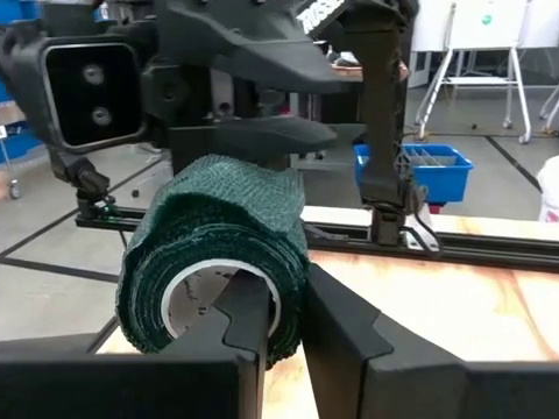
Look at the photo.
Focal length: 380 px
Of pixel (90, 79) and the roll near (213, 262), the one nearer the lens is the roll near (213, 262).
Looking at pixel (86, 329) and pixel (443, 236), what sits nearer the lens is pixel (443, 236).
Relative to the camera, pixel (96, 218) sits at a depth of thirty inches.
